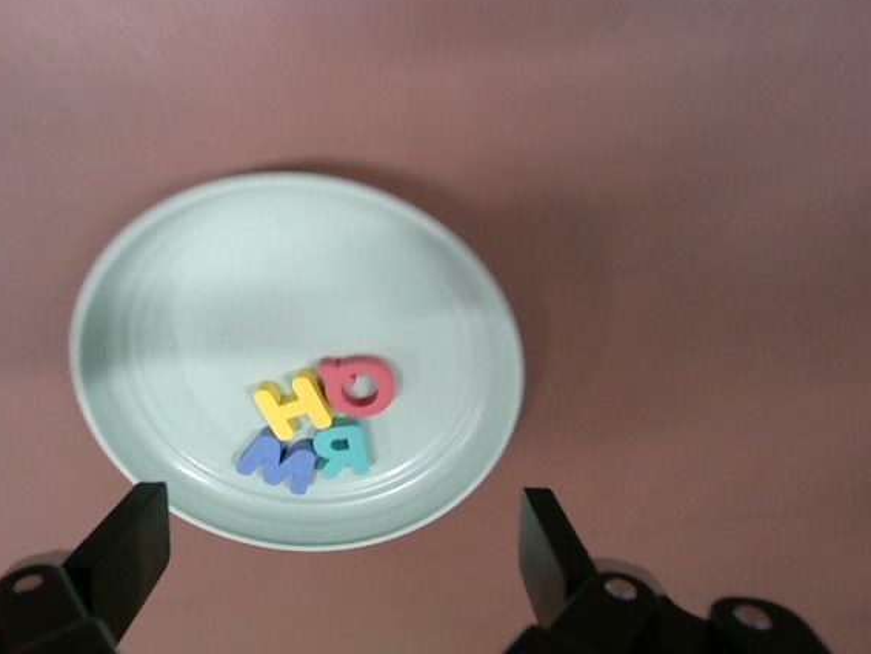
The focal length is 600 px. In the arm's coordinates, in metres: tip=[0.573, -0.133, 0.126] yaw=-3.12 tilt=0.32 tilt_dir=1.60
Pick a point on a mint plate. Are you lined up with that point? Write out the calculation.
Mint plate: pixel (194, 286)
Spot straight below the gripper: (358, 317)
Gap right in the picture ≈ -0.075 m
Gap up in the picture ≈ 0.017 m
Picture right, in the arm's axes = (cos(yaw), sin(yaw)) = (cos(-3.12), sin(-3.12)) = (-1.000, -0.022)
Picture up, in the arm's axes = (-sin(yaw), cos(yaw)) = (0.022, -1.000)
Move = gap right × picture right + gap up × picture up = -0.075 × (-1.000, -0.022) + 0.017 × (0.022, -1.000) = (0.075, -0.015) m
Target = tip + move = (0.573, -0.133) + (0.075, -0.015) = (0.648, -0.148) m
Distance to move = √(0.075² + (-0.015)²) = 0.076 m
Lined up (within 0.02 m)? 0.076 ≥ 0.02, so no
